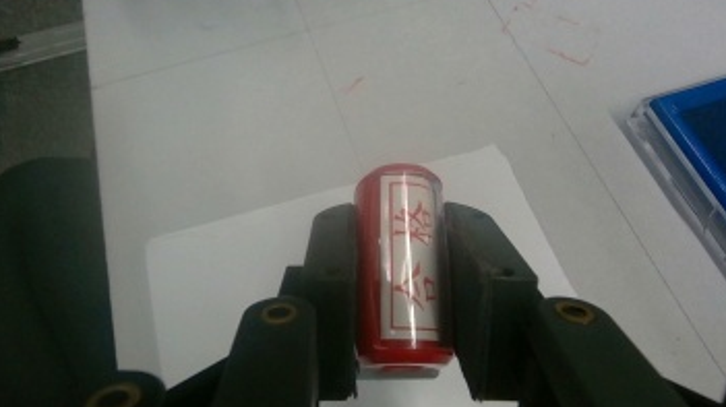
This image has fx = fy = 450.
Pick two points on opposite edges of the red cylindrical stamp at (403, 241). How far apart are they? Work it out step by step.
Actual size: about 4.4 cm
Endpoints: (402, 164), (405, 370)
Apparent size = sqrt((405 - 402)^2 + (370 - 164)^2) = 206 px
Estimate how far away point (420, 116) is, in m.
0.199
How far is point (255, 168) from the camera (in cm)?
19.1
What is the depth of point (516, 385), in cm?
7.6
